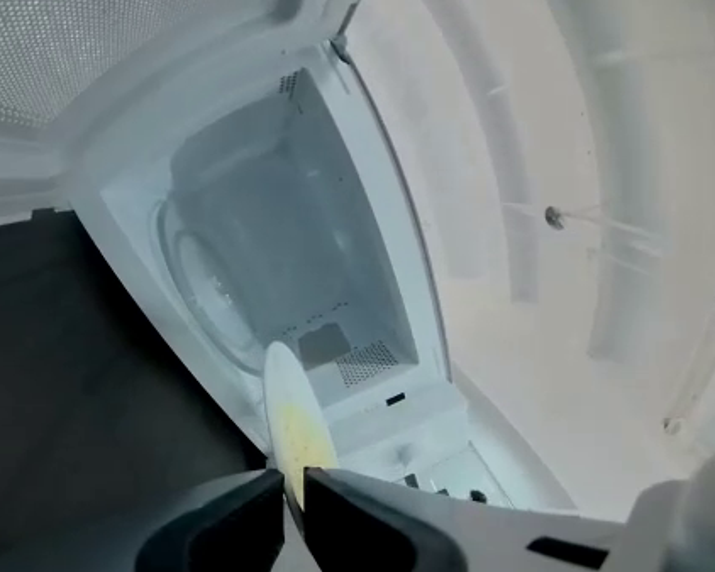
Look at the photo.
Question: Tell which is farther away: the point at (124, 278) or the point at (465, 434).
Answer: the point at (465, 434)

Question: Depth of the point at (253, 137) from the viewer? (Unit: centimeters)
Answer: 30.1 cm

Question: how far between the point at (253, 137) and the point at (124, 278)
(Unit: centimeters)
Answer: 23.7 cm

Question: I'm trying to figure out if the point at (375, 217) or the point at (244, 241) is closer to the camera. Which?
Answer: the point at (375, 217)

